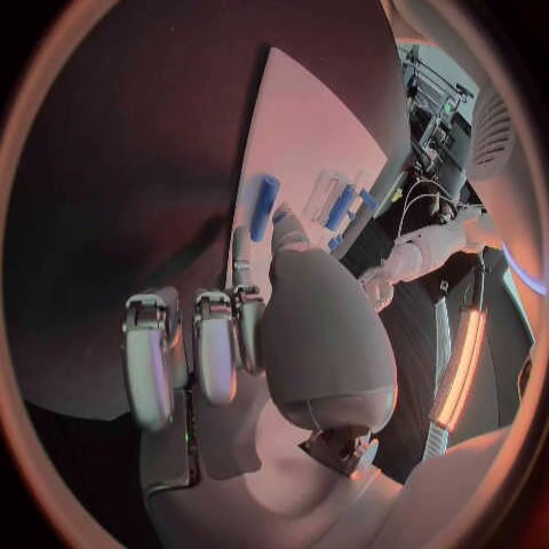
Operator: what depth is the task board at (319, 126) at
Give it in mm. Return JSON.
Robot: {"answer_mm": 113}
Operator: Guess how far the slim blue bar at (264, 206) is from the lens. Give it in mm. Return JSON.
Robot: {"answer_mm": 121}
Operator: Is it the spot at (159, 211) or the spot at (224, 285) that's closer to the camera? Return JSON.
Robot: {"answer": "spot at (159, 211)"}
